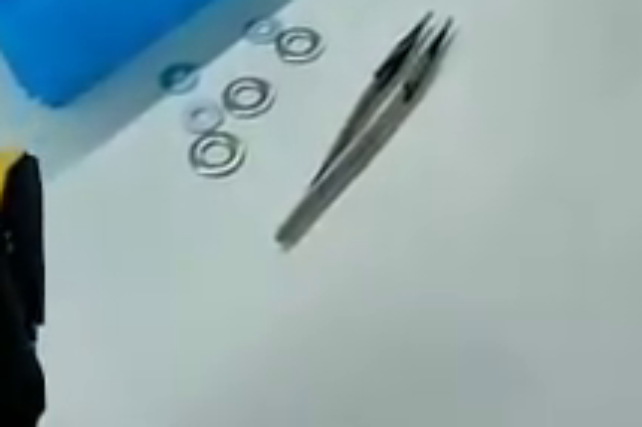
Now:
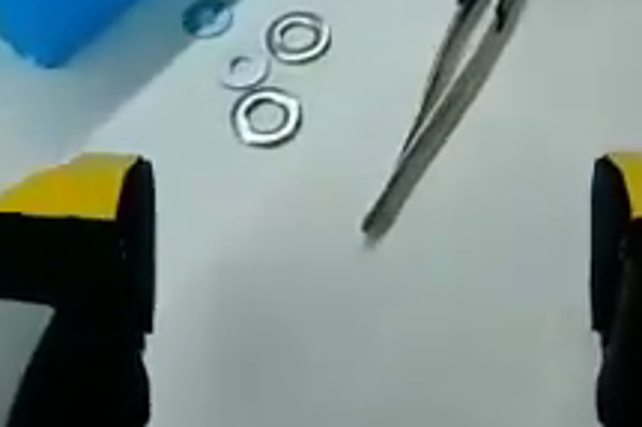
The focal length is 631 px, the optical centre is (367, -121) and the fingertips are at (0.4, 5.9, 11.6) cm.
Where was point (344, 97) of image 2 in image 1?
[278, 143]
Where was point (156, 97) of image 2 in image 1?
[132, 135]
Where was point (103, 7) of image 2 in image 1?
[100, 63]
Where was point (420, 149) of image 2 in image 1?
[328, 185]
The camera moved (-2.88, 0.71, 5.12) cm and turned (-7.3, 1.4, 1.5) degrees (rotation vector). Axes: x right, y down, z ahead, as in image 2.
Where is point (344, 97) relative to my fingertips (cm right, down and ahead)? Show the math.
Same point in image 1: (278, 143)
Lens distortion: too large to triangulate
Estimated depth ≈ 17.1 cm
Right of the camera ≈ -0.6 cm
Down from the camera ≈ 6.1 cm
Offset = (right, down, depth) − fingertips = (-0.6, 6.1, 17.1) − (0.4, 5.9, 11.6) = (-1.0, 0.2, 5.5) cm
Between the fingers? no
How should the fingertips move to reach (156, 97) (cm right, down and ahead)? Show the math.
Same point in image 1: (132, 135)
Lens distortion: too large to triangulate
Estimated depth ≈ 17.0 cm
Right of the camera ≈ -6.2 cm
Down from the camera ≈ 6.4 cm
Offset = (right, down, depth) − fingertips = (-6.2, 6.4, 17.0) − (0.4, 5.9, 11.6) = (-6.6, 0.5, 5.4) cm
Between the fingers? no
